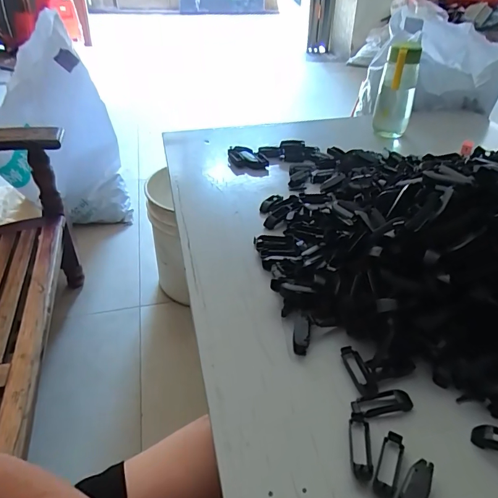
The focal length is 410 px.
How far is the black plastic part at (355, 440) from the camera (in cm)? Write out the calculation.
Edges: (357, 415), (363, 481)
Actual size ≈ 5.6 cm
Apparent size = √((363 − 357)² + (481 − 415)²) = 66 px
Depth = focal length × actual size ÷ apparent size = 410 × 5.6 ÷ 66 = 34.8 cm
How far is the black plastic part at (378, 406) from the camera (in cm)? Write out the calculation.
Edges: (351, 409), (410, 399)
Actual size ≈ 5.5 cm
Apparent size = √((410 − 351)² + (409 − 399)²) = 60 px
Depth = focal length × actual size ÷ apparent size = 410 × 5.5 ÷ 60 = 37.6 cm
